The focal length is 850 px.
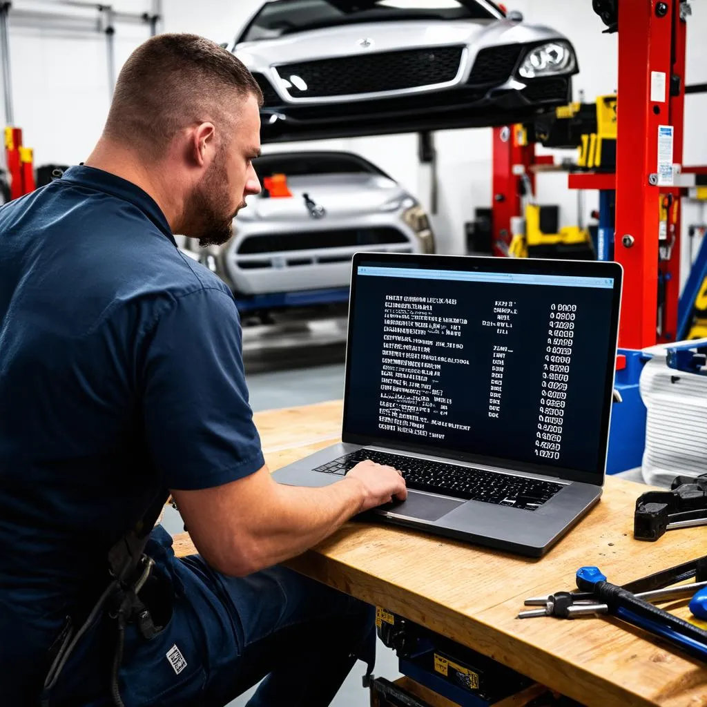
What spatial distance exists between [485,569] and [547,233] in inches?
262

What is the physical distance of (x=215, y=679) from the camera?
3.93ft

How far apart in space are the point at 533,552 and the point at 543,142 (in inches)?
158

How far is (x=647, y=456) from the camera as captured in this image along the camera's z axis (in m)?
1.61

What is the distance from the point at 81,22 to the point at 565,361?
8.14 meters

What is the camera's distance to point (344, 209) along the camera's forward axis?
5418 millimetres

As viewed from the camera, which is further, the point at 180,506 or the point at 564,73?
the point at 564,73

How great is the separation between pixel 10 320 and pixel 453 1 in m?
3.66

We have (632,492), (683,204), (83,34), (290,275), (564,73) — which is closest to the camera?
(632,492)

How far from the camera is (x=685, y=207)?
21.8 ft

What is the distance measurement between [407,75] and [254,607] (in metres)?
2.94

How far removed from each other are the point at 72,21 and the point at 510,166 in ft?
14.7

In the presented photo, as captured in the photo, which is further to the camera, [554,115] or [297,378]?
[297,378]

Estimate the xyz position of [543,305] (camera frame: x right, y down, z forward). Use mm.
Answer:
(304, -77, 1370)

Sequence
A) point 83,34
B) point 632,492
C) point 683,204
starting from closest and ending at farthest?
1. point 632,492
2. point 683,204
3. point 83,34

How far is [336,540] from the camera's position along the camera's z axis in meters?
1.17

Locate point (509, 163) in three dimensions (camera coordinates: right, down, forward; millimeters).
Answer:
(1262, -1536, 6895)

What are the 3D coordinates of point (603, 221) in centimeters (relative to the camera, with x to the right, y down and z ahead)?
(126, -66, 430)

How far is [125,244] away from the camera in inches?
41.5

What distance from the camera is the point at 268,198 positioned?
5.29 metres

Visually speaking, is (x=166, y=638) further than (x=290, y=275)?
No

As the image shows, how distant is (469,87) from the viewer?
3.67m

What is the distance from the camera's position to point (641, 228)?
2.35 metres
